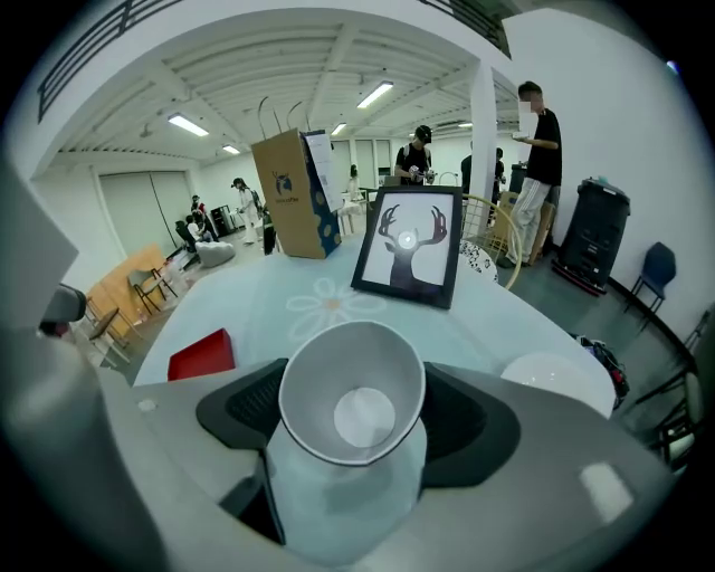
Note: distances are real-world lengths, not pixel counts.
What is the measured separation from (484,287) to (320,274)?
299mm

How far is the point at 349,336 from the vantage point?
104 millimetres

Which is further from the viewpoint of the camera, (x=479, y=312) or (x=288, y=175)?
(x=288, y=175)

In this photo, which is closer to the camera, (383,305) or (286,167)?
(383,305)

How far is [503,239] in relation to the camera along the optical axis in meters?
1.519

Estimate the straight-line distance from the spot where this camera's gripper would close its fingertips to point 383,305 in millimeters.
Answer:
141

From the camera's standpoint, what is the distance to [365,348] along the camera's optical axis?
0.106m

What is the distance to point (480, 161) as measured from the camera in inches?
59.22

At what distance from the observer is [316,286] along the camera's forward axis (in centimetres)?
29.9

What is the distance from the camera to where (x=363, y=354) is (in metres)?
0.107

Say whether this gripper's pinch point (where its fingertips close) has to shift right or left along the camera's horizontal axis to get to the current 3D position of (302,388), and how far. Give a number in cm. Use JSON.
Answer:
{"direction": "left", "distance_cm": 2.6}

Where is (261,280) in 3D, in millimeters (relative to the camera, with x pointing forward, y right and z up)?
(340, -206, 4)

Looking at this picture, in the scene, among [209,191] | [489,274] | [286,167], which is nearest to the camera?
[286,167]

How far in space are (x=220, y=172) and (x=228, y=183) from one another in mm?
425

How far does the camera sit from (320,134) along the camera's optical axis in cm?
27.1

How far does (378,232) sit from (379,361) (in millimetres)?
221

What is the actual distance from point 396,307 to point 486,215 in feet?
8.241

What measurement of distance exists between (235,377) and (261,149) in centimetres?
39.6

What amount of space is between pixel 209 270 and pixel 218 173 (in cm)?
321.8

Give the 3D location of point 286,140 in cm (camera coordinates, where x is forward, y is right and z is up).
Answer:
(24.1, -12.8, 26.0)

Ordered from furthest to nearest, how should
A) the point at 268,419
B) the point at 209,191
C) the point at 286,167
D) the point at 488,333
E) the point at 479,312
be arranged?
the point at 209,191, the point at 286,167, the point at 479,312, the point at 488,333, the point at 268,419

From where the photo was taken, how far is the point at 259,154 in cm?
27.0

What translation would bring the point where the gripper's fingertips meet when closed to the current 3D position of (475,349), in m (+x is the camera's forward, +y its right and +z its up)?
(0.052, 0.139, -0.021)

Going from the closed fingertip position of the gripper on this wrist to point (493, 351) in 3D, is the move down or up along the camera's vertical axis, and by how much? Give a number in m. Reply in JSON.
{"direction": "down", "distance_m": 0.023}

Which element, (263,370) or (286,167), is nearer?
(263,370)

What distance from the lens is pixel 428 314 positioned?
0.700ft

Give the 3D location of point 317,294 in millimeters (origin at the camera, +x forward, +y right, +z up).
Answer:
(280, -66, -19)
